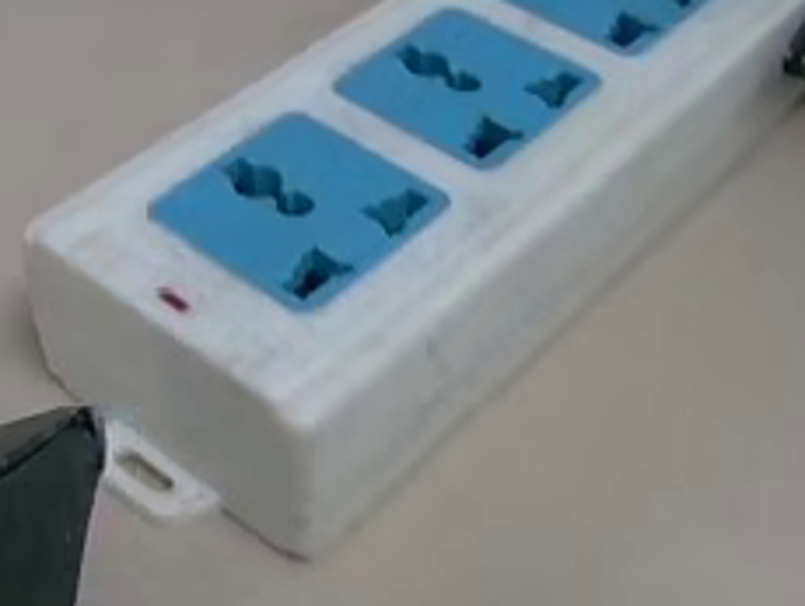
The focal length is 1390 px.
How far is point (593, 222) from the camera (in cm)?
22.4
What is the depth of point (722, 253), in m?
0.245
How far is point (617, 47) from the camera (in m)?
0.241
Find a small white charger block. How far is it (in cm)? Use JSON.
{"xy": [323, 267], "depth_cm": 20.2}
